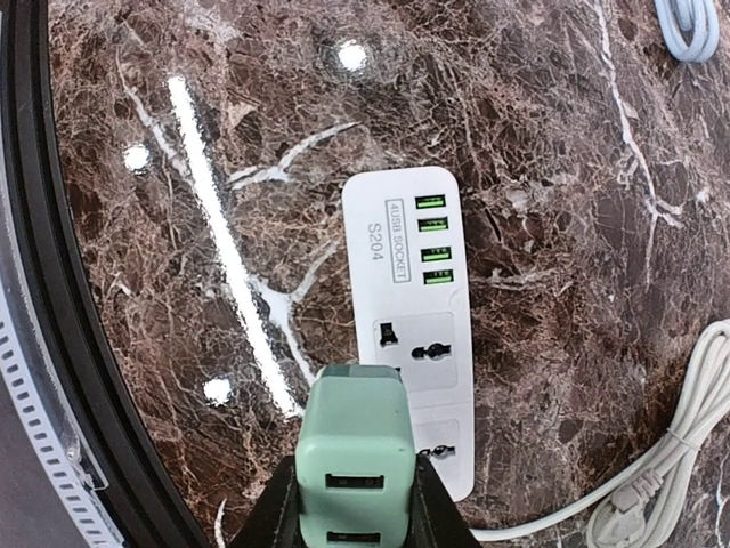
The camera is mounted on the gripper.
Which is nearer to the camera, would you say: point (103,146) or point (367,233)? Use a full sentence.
Of point (103,146) and point (367,233), the camera is closer to point (367,233).
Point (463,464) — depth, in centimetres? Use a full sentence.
In camera coordinates, point (463,464) has a depth of 16.4 cm.
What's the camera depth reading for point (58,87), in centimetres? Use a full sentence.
From where the picture was taken, point (58,87) is about 19.3 cm away.
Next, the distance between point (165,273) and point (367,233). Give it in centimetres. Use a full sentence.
The actual distance between point (165,273) and point (367,233) is close to 11.6 cm.
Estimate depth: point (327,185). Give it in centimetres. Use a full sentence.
Along the camera's viewing axis, point (327,185) is 18.8 cm out.
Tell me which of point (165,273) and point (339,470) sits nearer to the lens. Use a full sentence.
Of point (165,273) and point (339,470), the shallower in depth is point (339,470).
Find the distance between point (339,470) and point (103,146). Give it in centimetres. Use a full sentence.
The segment joining point (339,470) and point (103,146) has a length of 22.3 cm.
